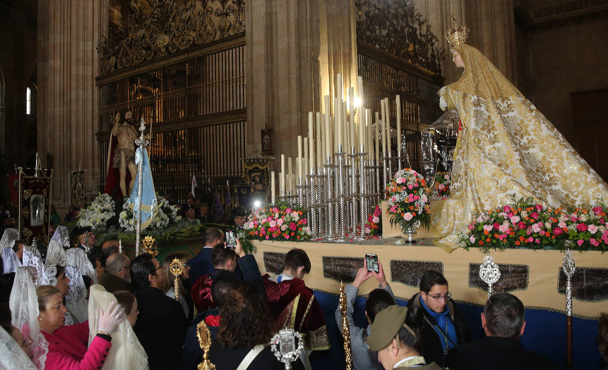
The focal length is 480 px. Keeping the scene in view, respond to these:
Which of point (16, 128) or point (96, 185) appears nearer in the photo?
point (96, 185)

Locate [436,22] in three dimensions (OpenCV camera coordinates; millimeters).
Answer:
(4100, -5024, 14750)

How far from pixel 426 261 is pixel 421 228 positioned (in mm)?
982

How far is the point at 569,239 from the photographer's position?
3.79m

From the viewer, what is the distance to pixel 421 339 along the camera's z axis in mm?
2369

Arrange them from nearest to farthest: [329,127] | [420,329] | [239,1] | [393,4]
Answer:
[420,329] < [329,127] < [239,1] < [393,4]

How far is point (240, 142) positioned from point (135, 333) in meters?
8.61

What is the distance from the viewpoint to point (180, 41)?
12.8 meters

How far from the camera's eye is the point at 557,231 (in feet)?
12.4

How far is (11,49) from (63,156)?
30.8ft

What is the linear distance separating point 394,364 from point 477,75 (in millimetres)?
3982

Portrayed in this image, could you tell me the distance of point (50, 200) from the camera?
934cm

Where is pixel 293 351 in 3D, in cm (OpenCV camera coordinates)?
(-5, 75, 214)

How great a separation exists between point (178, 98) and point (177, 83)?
15.8 inches

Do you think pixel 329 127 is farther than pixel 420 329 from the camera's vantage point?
Yes

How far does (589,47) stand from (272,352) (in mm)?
17715

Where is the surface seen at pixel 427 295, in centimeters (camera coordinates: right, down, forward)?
(78, 69, 301)

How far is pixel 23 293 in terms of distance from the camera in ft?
7.67

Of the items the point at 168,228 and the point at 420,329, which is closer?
the point at 420,329

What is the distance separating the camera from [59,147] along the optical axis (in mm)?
15609

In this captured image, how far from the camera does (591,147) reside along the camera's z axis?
1527cm

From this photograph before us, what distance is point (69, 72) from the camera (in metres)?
15.8

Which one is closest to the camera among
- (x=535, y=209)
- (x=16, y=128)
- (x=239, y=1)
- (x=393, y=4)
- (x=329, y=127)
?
(x=535, y=209)
